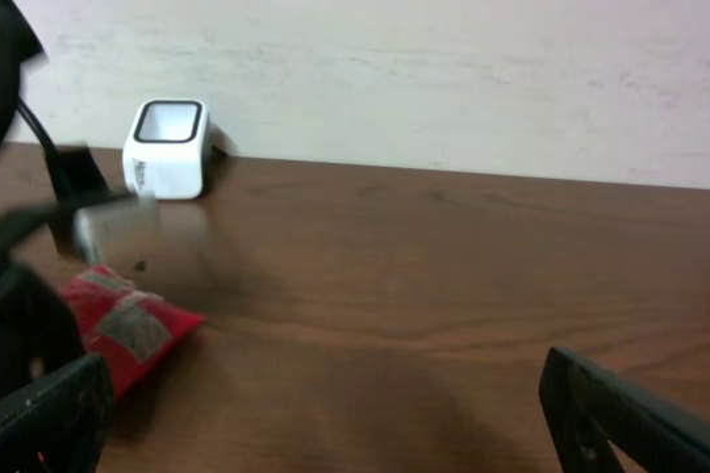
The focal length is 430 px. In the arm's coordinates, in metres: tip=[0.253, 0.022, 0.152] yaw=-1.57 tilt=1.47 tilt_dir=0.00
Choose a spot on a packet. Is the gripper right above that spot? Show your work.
Packet: at (128, 327)
Where the gripper would land: below the picture
Error right in the picture ~ -0.129 m
Error up in the picture ~ 0.150 m
Picture right, in the arm's axes = (cos(yaw), sin(yaw)) = (cos(-1.57), sin(-1.57)) = (0.001, -1.000)
Picture up, in the arm's axes = (-sin(yaw), cos(yaw)) = (1.000, 0.001)
Move = error right * picture right + error up * picture up = -0.129 * (0.001, -1.000) + 0.150 * (1.000, 0.001) = (0.150, 0.129) m
Target = tip + move = (0.253, 0.022) + (0.150, 0.129) = (0.403, 0.151) m
Length of the move = sqrt(0.150**2 + 0.129**2) = 0.198 m
Lined up (within 0.02 m)? 0.198 >= 0.02, so no
